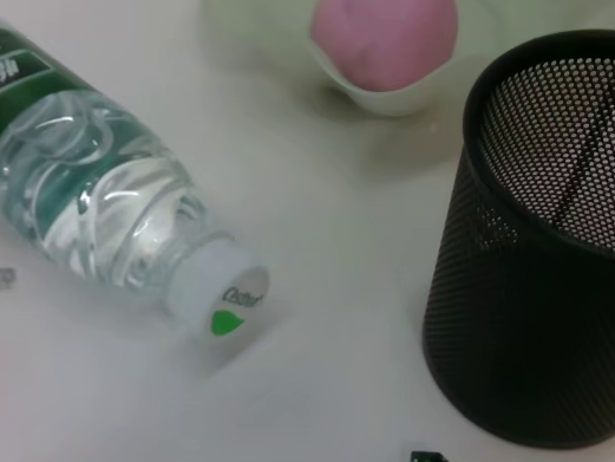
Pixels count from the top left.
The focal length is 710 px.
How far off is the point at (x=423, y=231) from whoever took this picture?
288 mm.
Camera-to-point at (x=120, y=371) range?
249 mm.
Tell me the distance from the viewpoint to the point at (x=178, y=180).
246 mm.
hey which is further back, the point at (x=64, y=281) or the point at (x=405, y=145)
The point at (x=405, y=145).
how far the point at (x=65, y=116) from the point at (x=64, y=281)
63 mm.
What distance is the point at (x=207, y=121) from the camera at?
330 mm.
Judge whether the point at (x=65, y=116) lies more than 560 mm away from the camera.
No.
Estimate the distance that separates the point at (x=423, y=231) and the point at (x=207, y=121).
113 mm.
